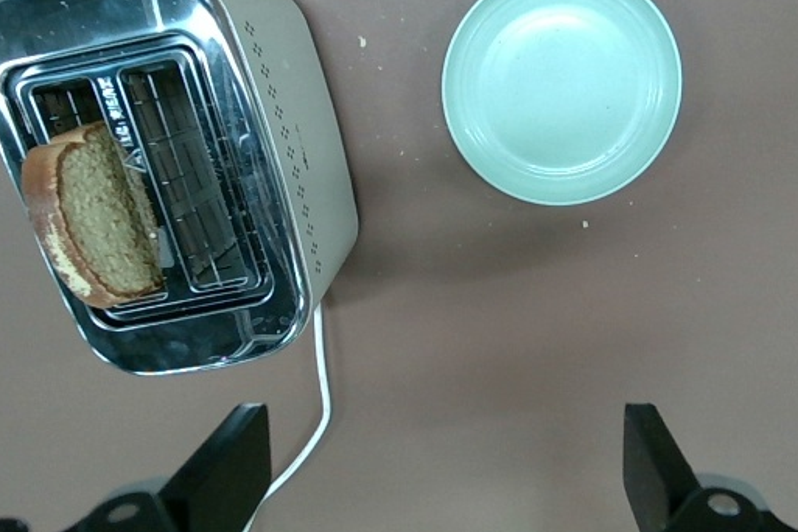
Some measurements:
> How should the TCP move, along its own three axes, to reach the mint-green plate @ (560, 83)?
73 millimetres to the right, then 121 millimetres up, then 365 millimetres forward
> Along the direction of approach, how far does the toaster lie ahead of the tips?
226 millimetres
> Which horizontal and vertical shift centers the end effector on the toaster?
117 millimetres to the left, then 71 millimetres up
